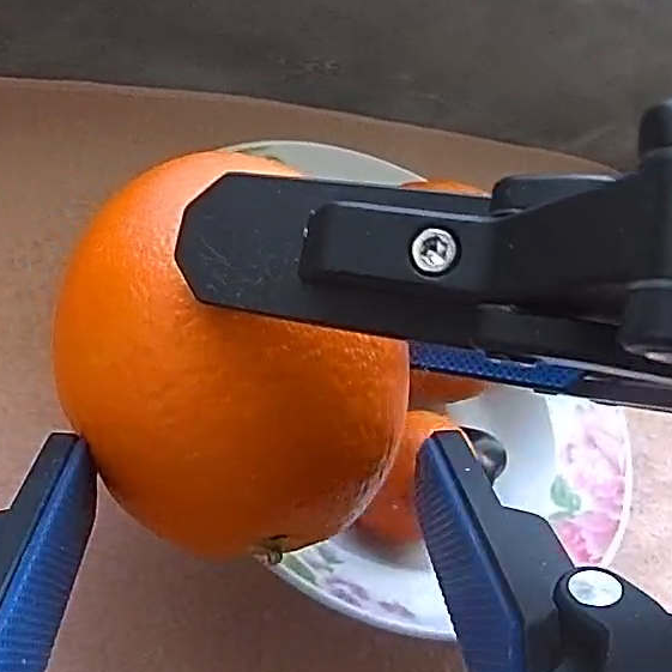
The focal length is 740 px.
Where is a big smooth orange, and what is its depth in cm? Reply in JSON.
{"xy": [234, 431], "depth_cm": 10.2}
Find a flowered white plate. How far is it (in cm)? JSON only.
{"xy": [567, 453], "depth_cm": 23.0}
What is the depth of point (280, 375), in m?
0.103
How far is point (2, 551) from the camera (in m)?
0.082
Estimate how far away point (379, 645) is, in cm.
17.8
